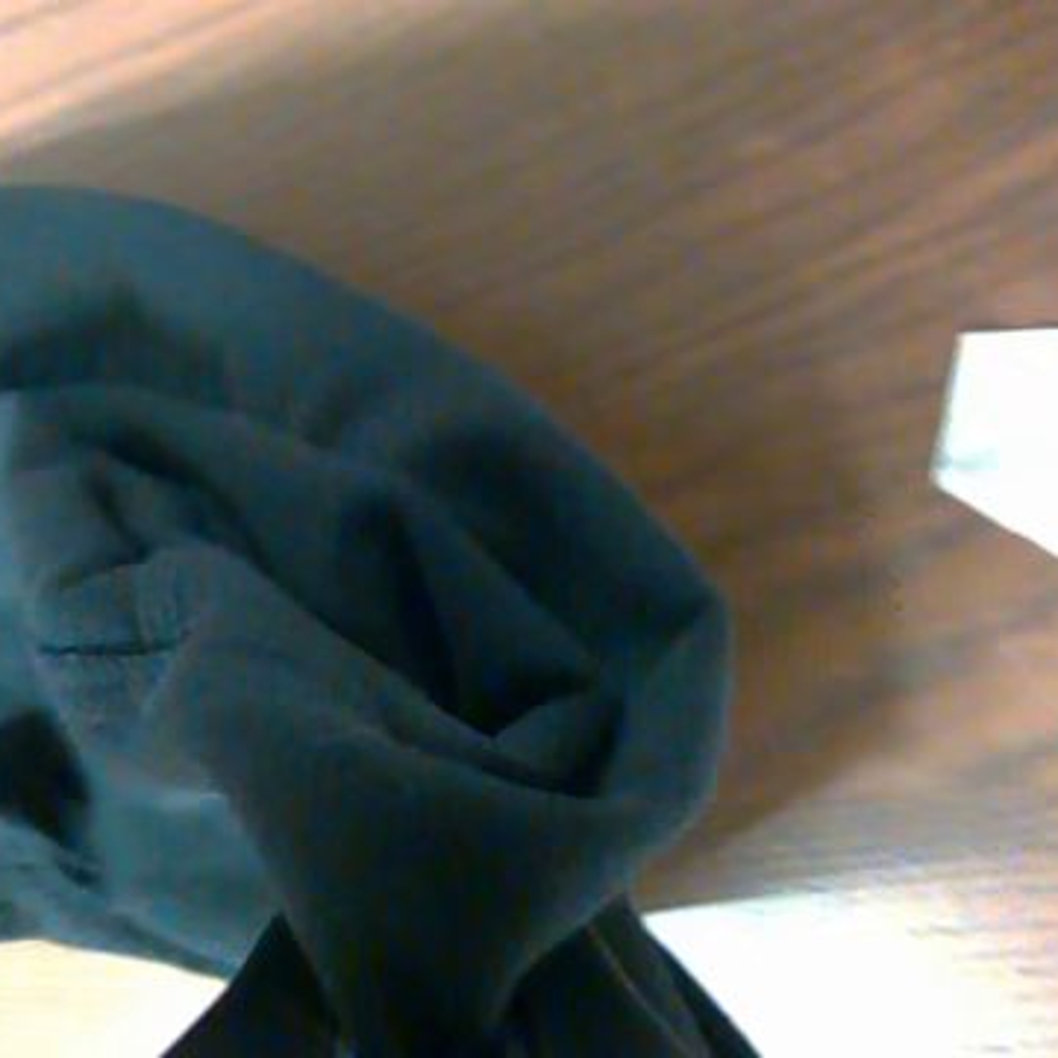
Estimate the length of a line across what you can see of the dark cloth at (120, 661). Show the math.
Actual size ≈ 20.2 cm
Edge pixels: (117, 200), (123, 949)
Size in the image = √((123 - 117)² + (949 - 200)²) = 749 px
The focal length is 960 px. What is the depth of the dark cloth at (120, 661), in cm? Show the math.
Distance from the camera = focal length · actual size / size in the image = 960 · 20.2 / 749 = 25.9 cm
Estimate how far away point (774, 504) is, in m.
0.191
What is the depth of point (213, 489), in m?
0.230
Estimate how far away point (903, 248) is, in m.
0.178
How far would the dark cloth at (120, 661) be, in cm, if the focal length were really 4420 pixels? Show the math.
Distance from the camera = focal length · actual size / size in the image = 4420 · 20.2 / 749 = 119.2 cm
